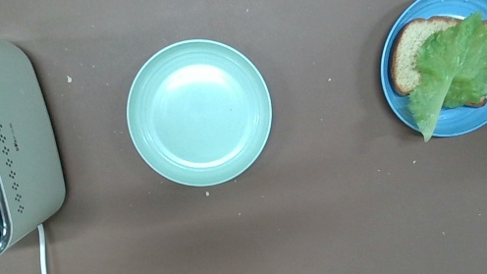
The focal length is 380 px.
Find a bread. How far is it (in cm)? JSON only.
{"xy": [415, 32], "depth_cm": 50.4}
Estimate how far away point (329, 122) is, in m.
0.550
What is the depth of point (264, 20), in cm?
51.7
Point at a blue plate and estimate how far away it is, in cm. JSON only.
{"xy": [459, 1], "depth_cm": 50.9}
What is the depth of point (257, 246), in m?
0.591
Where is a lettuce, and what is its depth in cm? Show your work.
Position in the image: (459, 62)
Endpoints: (426, 39), (473, 102)
Size in pixels = √((473 − 426)² + (102 − 39)²) = 79 px
Real size ≈ 10.9 cm
Depth = focal length × real size / size in pixels = 380 × 10.9 / 79 = 52.4 cm
